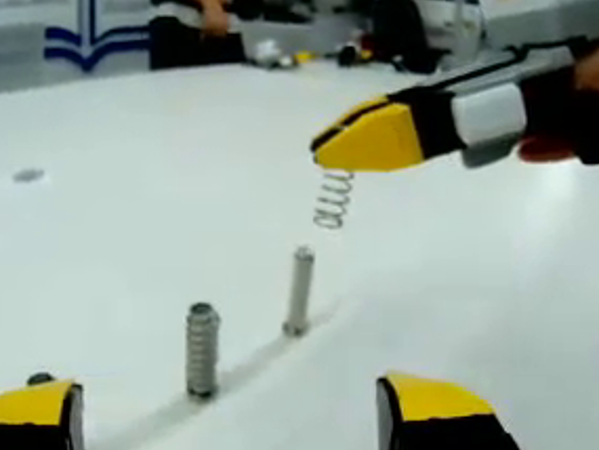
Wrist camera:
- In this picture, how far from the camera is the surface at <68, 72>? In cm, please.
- Approximately 199.0 cm.
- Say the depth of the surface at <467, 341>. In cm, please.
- Approximately 27.9 cm.
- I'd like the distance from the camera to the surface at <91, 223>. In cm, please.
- Approximately 36.5 cm.
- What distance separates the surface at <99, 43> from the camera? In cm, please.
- Approximately 206.4 cm.
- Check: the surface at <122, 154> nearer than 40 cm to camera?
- No.
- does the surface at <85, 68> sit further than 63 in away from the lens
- Yes.
